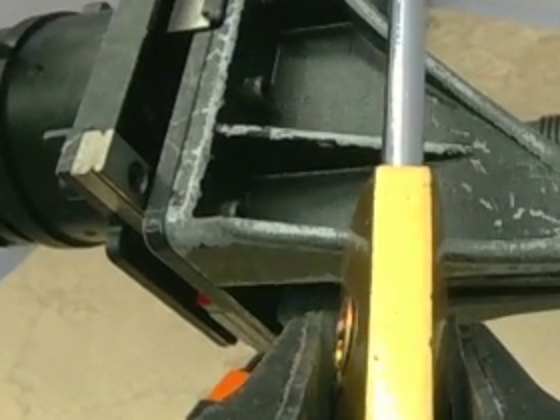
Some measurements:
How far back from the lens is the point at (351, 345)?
11.7 cm
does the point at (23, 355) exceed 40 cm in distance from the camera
Yes
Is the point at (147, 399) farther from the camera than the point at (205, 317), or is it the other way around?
The point at (147, 399)
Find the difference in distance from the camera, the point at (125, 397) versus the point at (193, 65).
43.1 cm
